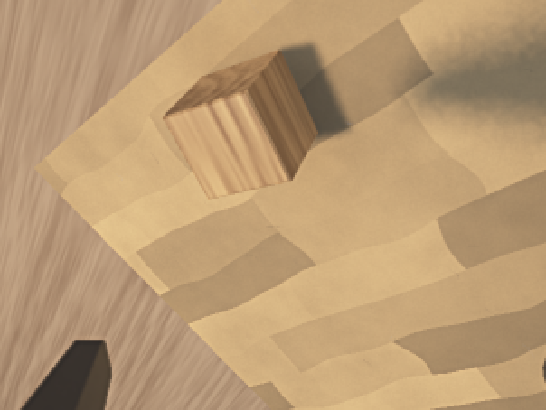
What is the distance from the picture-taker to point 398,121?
0.816 ft

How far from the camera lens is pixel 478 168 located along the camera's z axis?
25.0 centimetres

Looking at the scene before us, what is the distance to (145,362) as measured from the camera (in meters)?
0.407

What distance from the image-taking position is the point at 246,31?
24.7 cm

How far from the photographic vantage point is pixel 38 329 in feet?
1.401

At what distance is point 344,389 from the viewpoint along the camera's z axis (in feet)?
1.168

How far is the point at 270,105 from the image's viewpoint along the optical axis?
0.755 feet

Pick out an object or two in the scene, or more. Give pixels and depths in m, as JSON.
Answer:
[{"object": "cube", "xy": [243, 127], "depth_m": 0.226}]

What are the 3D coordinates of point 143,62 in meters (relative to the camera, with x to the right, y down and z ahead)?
(-0.057, -0.063, 0.272)

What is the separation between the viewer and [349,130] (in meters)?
0.258
